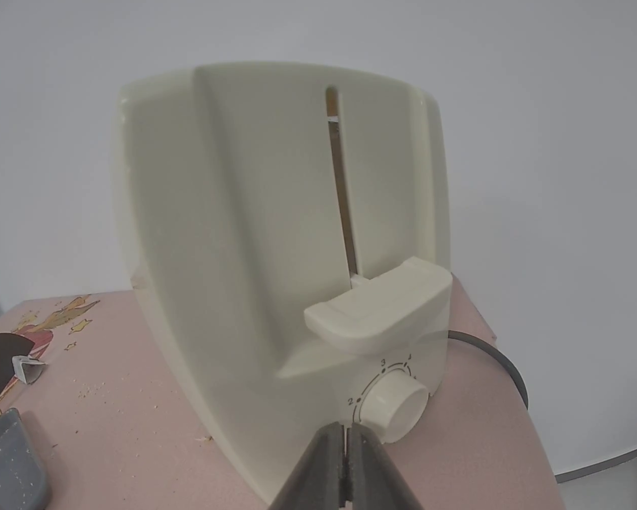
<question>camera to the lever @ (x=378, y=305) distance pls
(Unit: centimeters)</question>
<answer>6.9</answer>
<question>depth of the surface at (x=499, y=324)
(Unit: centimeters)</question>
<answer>29.7</answer>
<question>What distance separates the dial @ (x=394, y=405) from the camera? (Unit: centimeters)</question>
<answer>8.2</answer>
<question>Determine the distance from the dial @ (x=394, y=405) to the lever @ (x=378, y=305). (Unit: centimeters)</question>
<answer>4.3</answer>
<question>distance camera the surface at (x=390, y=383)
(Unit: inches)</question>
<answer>3.5</answer>
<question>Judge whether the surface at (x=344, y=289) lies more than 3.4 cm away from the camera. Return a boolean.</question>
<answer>True</answer>
